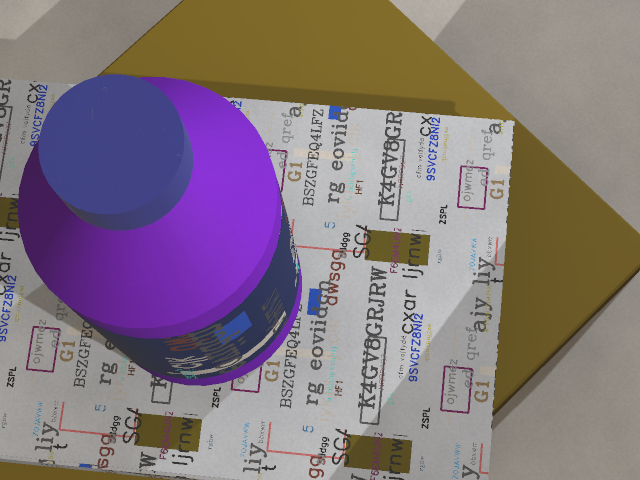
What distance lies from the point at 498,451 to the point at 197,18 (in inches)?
6.89

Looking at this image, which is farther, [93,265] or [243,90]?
[243,90]

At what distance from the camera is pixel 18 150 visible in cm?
41.6

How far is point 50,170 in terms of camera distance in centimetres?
26.9

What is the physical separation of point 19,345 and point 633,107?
22.5cm

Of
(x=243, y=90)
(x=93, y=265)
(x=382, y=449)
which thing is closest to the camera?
(x=93, y=265)

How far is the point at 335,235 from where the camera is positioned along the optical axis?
40.4 cm

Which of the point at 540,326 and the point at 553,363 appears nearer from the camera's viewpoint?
the point at 540,326

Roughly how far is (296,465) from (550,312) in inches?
3.67

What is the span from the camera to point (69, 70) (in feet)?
1.569

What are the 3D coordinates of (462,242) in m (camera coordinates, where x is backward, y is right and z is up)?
(-0.402, 0.043, -0.001)

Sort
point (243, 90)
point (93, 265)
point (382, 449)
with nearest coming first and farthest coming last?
1. point (93, 265)
2. point (382, 449)
3. point (243, 90)

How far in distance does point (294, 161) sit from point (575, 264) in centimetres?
9.4

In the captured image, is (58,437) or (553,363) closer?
(58,437)

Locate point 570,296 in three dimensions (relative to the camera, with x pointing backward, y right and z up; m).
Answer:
(-0.414, 0.078, -0.018)

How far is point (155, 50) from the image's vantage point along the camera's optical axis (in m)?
0.441

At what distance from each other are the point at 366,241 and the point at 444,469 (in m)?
0.072

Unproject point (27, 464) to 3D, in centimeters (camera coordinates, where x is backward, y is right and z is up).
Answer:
(-40.9, -9.0, -6.9)

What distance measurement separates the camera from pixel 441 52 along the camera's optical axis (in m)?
0.436

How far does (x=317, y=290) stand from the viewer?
0.400 metres

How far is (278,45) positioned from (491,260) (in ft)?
0.341

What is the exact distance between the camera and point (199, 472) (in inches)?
15.30

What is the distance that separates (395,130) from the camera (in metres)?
0.412
